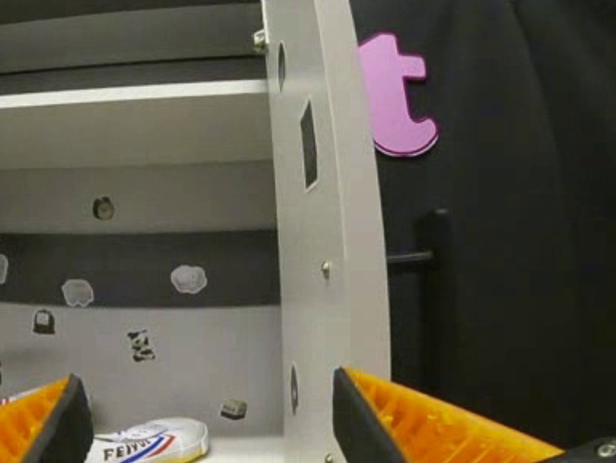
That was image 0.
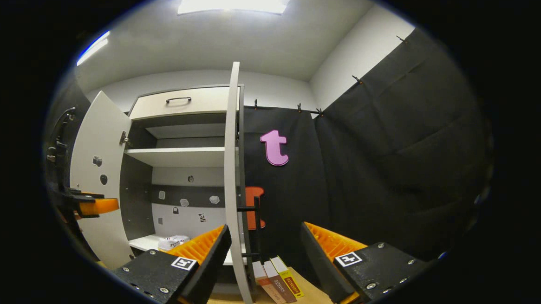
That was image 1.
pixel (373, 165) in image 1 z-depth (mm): 708
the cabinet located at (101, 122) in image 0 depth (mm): 563
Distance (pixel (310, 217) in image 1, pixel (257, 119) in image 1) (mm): 879
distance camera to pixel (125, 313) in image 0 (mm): 801
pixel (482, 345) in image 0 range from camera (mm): 917
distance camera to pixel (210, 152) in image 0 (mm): 753
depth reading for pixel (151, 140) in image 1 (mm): 670
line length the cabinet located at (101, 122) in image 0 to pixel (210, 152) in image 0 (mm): 215
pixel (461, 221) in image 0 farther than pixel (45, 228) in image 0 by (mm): 165
